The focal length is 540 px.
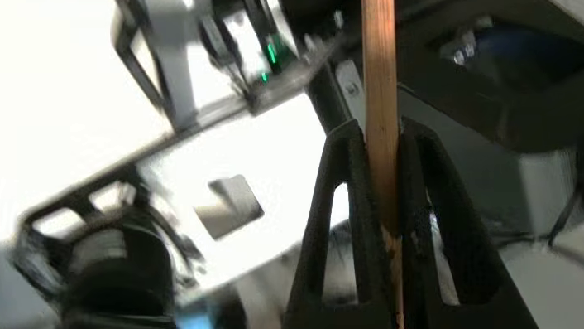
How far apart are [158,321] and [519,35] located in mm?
340

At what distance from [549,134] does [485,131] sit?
3.3 cm

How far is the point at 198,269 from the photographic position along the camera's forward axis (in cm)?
49.7

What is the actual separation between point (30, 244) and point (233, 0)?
0.394 meters

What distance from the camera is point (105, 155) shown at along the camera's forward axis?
42.33 inches

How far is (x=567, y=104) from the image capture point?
0.282 meters

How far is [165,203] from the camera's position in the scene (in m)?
0.467

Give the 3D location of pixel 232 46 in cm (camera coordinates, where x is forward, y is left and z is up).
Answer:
(72.8, 7.9, 15.8)

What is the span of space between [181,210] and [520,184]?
0.293m

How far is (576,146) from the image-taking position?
25.9cm

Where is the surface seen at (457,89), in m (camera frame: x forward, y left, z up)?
(0.324, -0.103, 0.046)

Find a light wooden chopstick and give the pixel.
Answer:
(380,26)

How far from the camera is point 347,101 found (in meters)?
0.448

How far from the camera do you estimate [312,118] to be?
1.484ft

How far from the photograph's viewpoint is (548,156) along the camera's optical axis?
0.858ft
